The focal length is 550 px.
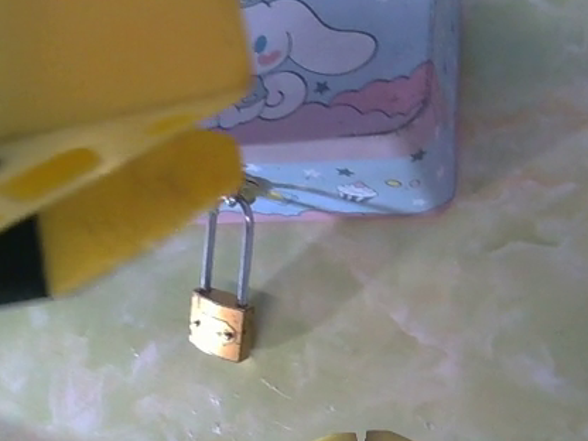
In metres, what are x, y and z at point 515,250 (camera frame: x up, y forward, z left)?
(-0.012, 0.220, -0.092)

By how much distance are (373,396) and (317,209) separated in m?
0.086

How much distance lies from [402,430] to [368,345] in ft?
0.122

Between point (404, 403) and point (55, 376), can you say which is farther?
point (55, 376)

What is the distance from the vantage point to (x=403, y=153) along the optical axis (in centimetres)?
18.9

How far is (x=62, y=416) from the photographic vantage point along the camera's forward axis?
0.281 m

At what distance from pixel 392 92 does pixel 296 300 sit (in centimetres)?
11.0

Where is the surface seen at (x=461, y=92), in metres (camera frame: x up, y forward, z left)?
(0.061, 0.258, -0.080)

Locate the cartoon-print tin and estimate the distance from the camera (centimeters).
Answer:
(348, 75), 19.5 centimeters

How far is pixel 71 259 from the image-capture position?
15.4cm

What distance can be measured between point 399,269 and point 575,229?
0.245 feet

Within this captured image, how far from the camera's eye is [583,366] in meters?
0.193

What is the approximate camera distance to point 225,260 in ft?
0.908

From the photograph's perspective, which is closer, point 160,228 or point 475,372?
point 160,228

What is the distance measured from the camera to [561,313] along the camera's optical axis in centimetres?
20.3

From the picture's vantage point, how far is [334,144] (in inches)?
7.44

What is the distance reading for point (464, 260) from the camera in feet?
0.745

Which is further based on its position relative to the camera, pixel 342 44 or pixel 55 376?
pixel 55 376
